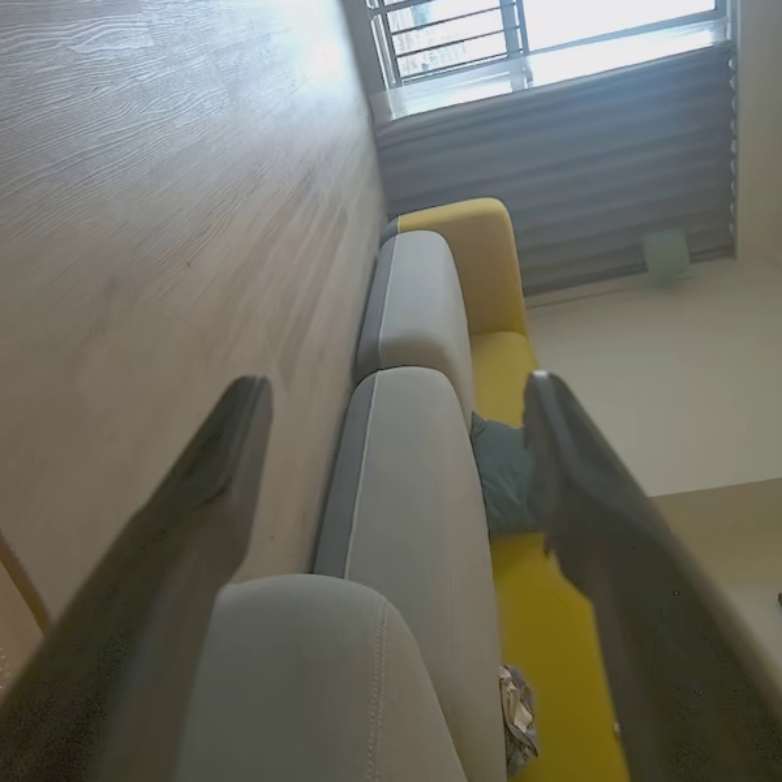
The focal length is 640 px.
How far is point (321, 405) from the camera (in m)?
1.614
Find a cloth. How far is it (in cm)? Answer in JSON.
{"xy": [498, 441], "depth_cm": 205.4}
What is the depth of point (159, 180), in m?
1.048
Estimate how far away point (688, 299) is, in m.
3.488
